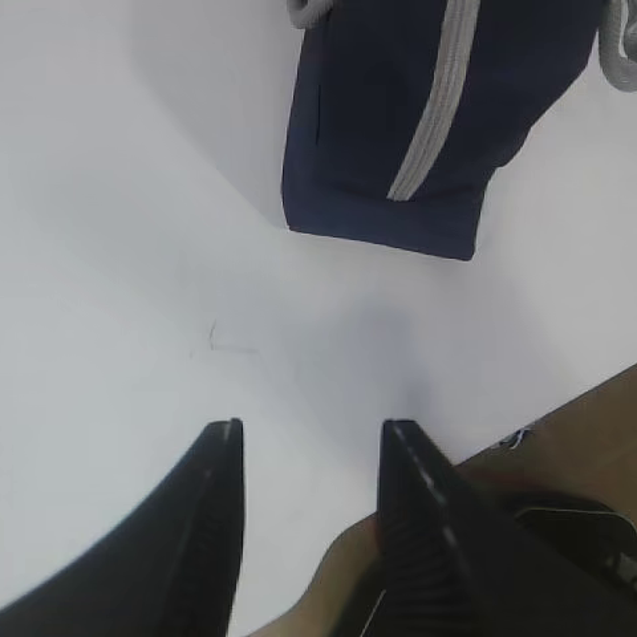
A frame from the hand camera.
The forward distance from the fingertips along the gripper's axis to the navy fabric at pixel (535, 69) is 0.25 metres.
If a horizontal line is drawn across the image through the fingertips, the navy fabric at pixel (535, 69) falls above it.
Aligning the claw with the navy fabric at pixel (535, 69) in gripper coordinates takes 0.11 metres right and 0.06 metres up.
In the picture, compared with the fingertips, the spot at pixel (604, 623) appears lower.
